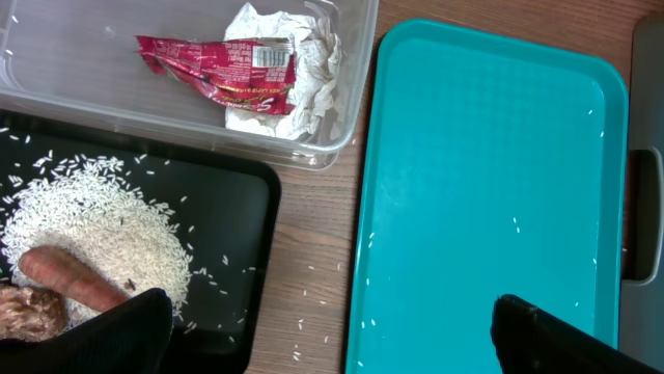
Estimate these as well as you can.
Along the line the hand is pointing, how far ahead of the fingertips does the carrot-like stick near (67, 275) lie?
Counting only the direction the gripper points, the carrot-like stick near (67, 275) is ahead of the jaw tips by 14 centimetres.
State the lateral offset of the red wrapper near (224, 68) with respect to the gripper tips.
Seen from the wrist camera, the red wrapper near (224, 68) is offset from the fingertips by 9 centimetres to the left.
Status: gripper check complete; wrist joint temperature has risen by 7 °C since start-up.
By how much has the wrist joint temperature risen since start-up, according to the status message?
7 °C
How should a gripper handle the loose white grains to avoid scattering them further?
The grains should be scooped slowly and gently, without sudden movements.
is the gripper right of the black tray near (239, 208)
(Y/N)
Y.
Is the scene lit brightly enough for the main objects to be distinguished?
Yes, it is adequately lit.
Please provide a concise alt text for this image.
An overhead view of a tabletop holding several trays and containers, with white grains scattered about.
